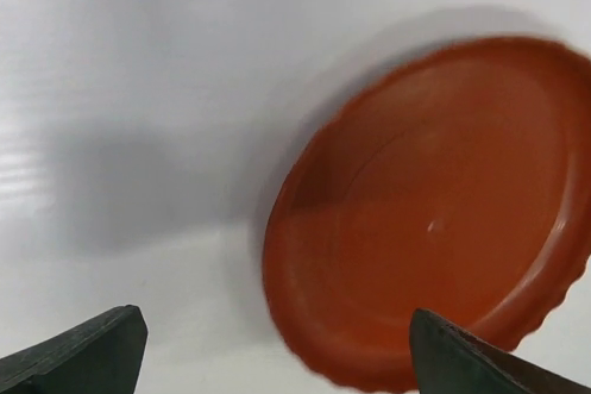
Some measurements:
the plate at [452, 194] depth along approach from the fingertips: 3.1 in
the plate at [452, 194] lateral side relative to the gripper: Right
